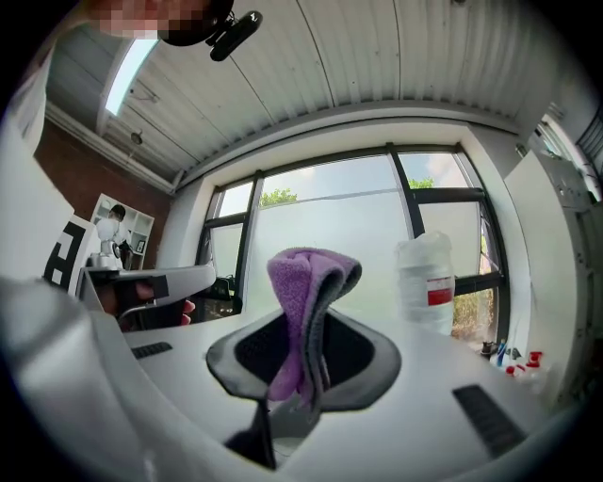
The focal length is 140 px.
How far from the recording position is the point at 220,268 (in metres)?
1.730

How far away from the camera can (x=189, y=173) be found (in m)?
2.027

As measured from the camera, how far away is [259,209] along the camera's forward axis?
1.718 m

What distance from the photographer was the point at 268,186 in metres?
1.801

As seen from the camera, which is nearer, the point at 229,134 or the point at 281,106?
the point at 281,106

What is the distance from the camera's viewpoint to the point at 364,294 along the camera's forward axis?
1.054 meters

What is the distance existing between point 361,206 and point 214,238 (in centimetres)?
202.5

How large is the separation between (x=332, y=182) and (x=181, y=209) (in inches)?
95.96

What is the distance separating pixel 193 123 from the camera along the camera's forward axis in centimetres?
126.9

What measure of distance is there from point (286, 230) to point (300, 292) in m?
1.411

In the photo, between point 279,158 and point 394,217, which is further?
point 279,158

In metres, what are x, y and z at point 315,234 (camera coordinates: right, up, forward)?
(0.109, 0.026, 1.358)

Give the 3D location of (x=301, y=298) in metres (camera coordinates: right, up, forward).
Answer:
(-0.001, -0.041, 0.091)

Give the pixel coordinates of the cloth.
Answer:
(306,301)

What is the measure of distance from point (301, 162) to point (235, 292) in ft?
5.681

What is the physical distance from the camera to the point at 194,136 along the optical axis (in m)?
1.447

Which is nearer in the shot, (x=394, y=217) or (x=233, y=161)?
(x=394, y=217)

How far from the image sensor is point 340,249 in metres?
1.233
